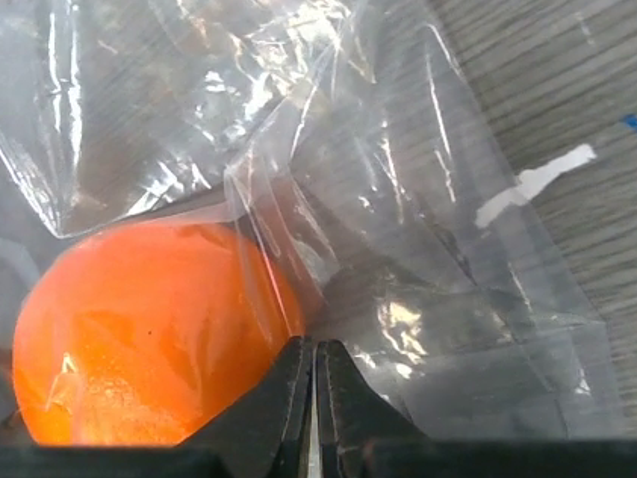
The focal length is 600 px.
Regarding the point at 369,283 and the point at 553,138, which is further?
the point at 369,283

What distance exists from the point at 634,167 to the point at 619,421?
64 millimetres

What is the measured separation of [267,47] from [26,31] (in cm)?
9.1

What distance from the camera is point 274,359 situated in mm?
132

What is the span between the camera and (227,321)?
0.132m

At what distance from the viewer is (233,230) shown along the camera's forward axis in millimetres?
153

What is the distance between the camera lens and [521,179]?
14.0 centimetres

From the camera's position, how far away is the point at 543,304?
0.478ft

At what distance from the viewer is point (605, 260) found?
0.137 metres

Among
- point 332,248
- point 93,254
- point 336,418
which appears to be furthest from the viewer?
point 332,248

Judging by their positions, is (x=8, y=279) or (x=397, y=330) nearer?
(x=397, y=330)

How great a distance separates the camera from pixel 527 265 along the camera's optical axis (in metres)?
0.145

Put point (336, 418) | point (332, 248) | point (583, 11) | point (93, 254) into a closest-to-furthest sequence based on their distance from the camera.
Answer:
point (336, 418)
point (583, 11)
point (93, 254)
point (332, 248)

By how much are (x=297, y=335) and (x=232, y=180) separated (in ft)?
0.169

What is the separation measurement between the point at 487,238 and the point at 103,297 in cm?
9.2

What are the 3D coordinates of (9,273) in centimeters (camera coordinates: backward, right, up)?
(-23.8, -12.4, -1.4)

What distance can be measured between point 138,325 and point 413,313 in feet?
0.238

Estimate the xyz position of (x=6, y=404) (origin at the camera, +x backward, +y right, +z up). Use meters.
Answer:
(-0.207, -0.111, -0.059)

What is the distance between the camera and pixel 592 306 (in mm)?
141

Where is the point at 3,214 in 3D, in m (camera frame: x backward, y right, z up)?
(-0.232, -0.123, 0.010)

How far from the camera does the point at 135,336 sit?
12.6 cm

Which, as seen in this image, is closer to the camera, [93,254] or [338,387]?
[338,387]

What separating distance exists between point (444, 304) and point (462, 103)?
5.1 cm
